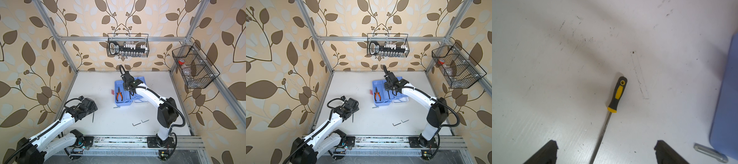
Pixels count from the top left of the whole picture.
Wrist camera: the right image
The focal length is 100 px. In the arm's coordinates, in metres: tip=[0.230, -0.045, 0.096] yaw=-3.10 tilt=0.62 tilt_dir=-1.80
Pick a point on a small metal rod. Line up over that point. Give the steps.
Small metal rod: at (710, 153)
Spot straight below the gripper: (596, 125)
Gap right in the picture ~ 0.220 m
Gap up in the picture ~ -0.056 m
Picture right, in the arm's axes = (cos(yaw), sin(yaw)) = (cos(-3.10), sin(-3.10)) = (-0.999, -0.042)
Picture up, in the arm's axes = (-sin(yaw), cos(yaw)) = (0.042, -0.999)
Move = gap right * picture right + gap up * picture up = 0.220 * (-0.999, -0.042) + (-0.056) * (0.042, -0.999) = (-0.222, 0.047) m
Goal = tip + move = (0.230, -0.045) + (-0.222, 0.047) = (0.008, 0.002) m
Length of the move = sqrt((-0.222)**2 + 0.047**2) = 0.227 m
Lined up before moving (within 0.02 m)? 0.227 >= 0.02, so no
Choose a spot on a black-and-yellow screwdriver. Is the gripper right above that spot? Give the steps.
Black-and-yellow screwdriver: at (617, 94)
Spot straight below the gripper: (596, 125)
Gap right in the picture ~ 0.033 m
Gap up in the picture ~ 0.050 m
Picture right, in the arm's axes = (cos(yaw), sin(yaw)) = (cos(-3.10), sin(-3.10)) = (-0.999, -0.042)
Picture up, in the arm's axes = (-sin(yaw), cos(yaw)) = (0.042, -0.999)
Move = gap right * picture right + gap up * picture up = 0.033 * (-0.999, -0.042) + 0.050 * (0.042, -0.999) = (-0.031, -0.051) m
Goal = tip + move = (0.230, -0.045) + (-0.031, -0.051) = (0.199, -0.096) m
Length of the move = sqrt((-0.031)**2 + (-0.051)**2) = 0.060 m
Lined up (within 0.02 m)? 0.060 >= 0.02, so no
